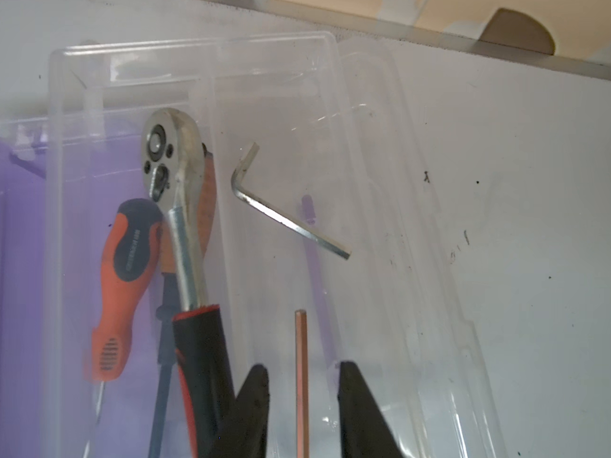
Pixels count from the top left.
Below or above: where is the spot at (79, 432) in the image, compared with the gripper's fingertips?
The spot at (79, 432) appears below the gripper's fingertips in the image.
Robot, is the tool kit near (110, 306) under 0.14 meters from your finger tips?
yes
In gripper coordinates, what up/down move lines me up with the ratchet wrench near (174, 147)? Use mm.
It's 49 millimeters up in the gripper's frame.
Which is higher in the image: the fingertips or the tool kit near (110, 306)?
The tool kit near (110, 306) is higher in the image.
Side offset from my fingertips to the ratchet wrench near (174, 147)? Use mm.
Something like 49 millimeters left.
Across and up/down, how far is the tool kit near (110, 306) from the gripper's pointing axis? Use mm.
You'd move 94 millimeters left and 27 millimeters down.
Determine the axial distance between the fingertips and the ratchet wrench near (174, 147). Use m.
Roughly 0.060 meters.
